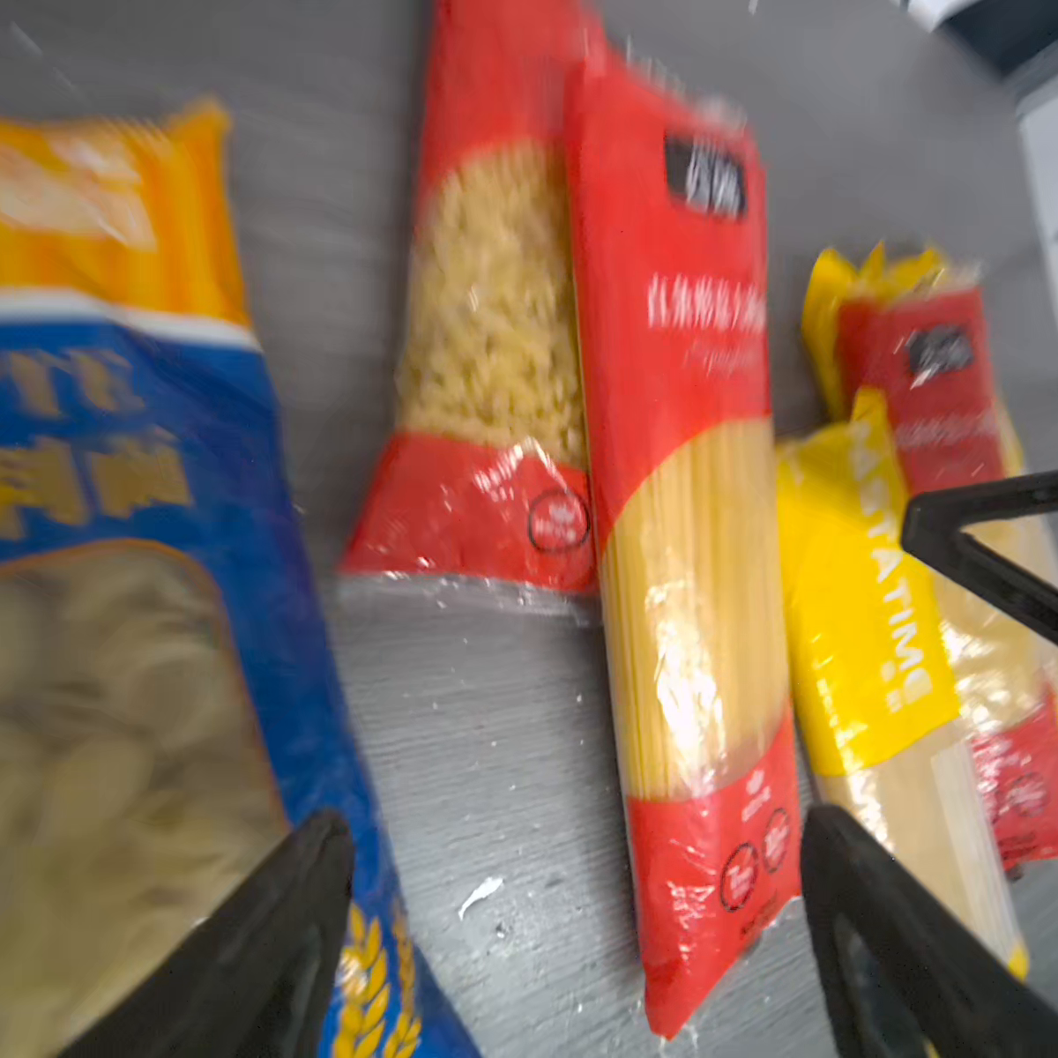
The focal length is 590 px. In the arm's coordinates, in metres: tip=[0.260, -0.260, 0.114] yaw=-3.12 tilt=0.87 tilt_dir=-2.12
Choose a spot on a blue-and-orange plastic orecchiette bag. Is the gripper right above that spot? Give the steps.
Blue-and-orange plastic orecchiette bag: pixel (24, 707)
Going straight down, the gripper lands at: (385, 758)
Offset right in the image ≈ -0.077 m
Offset up in the image ≈ 0.020 m
Image right, in the arm's axes = (cos(yaw), sin(yaw)) = (cos(-3.12), sin(-3.12)) = (-1.000, -0.022)
Image up, in the arm's axes = (-sin(yaw), cos(yaw)) = (0.022, -1.000)
Move = offset right · image right + offset up · image up = -0.077 · (-1.000, -0.022) + 0.020 · (0.022, -1.000) = (0.077, -0.018) m
New position = tip + move = (0.260, -0.260) + (0.077, -0.018) = (0.337, -0.278) m
Length of the move = √(0.077² + (-0.018)²) = 0.079 m
Lined up (within 0.02 m)? 0.079 ≥ 0.02, so no
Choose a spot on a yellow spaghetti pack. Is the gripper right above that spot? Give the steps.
Yellow spaghetti pack: pixel (882, 725)
Going straight down, the gripper lands at: (385, 758)
Offset right in the image ≈ 0.211 m
Offset up in the image ≈ 0.001 m
Image right, in the arm's axes = (cos(yaw), sin(yaw)) = (cos(-3.12), sin(-3.12)) = (-1.000, -0.022)
Image up, in the arm's axes = (-sin(yaw), cos(yaw)) = (0.022, -1.000)
Move = offset right · image right + offset up · image up = 0.211 · (-1.000, -0.022) + 0.001 · (0.022, -1.000) = (-0.211, -0.006) m
New position = tip + move = (0.260, -0.260) + (-0.211, -0.006) = (0.049, -0.266) m
Length of the move = √((-0.211)² + (-0.006)²) = 0.211 m
Lined up (within 0.02 m)? 0.211 ≥ 0.02, so no
